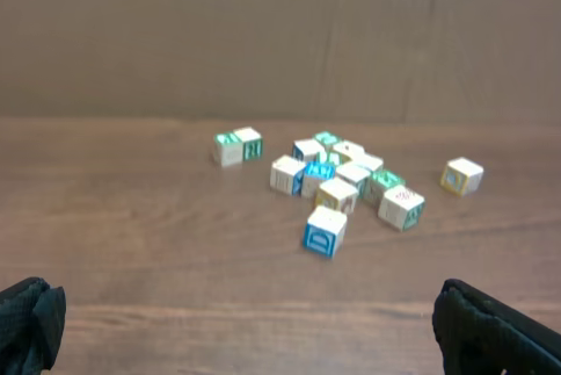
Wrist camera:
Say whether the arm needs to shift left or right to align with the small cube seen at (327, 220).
Right.
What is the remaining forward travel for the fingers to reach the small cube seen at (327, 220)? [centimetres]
22.1 cm.
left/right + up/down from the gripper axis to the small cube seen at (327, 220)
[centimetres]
Right: 8.6 cm / down: 12.5 cm.
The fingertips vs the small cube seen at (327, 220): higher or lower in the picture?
Lower.
